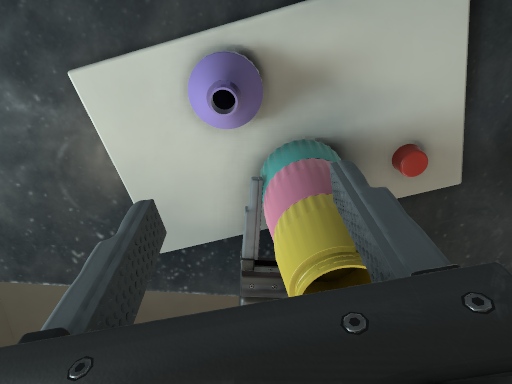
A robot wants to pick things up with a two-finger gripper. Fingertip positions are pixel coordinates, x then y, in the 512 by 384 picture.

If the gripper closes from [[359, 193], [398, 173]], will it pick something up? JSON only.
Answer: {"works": false, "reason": "finger_hits_object"}

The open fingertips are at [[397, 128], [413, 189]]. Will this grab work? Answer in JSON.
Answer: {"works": true}

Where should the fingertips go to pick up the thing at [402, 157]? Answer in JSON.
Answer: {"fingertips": [[388, 177], [428, 139]]}

